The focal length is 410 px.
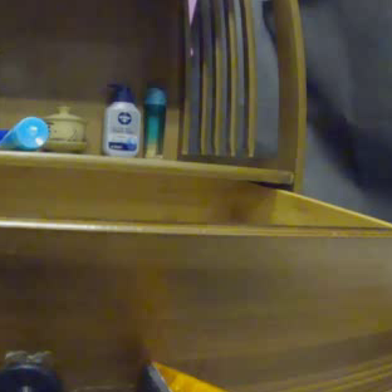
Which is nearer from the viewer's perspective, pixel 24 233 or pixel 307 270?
pixel 24 233

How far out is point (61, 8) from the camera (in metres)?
0.627

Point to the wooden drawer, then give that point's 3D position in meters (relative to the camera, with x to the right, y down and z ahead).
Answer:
(24, 296), at (-0.054, 0.038, 0.119)

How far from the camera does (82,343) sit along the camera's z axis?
130 mm

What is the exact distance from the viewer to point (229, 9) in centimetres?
53.9

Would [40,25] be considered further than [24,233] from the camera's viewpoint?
Yes

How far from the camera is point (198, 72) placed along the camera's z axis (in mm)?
676

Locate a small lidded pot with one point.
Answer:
(64, 130)

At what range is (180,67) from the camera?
719 mm

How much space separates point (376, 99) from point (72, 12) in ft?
2.301

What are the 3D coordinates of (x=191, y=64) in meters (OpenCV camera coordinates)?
(0.007, -0.265, 0.694)

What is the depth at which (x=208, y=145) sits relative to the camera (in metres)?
0.638

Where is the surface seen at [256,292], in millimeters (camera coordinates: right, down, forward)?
(26, 42, 155)

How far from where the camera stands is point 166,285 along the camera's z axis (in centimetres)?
13.9

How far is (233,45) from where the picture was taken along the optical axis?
544mm

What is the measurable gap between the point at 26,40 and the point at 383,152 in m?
0.797

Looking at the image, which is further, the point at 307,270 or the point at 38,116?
the point at 38,116

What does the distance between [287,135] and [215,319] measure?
0.325m

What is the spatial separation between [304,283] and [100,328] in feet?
0.284
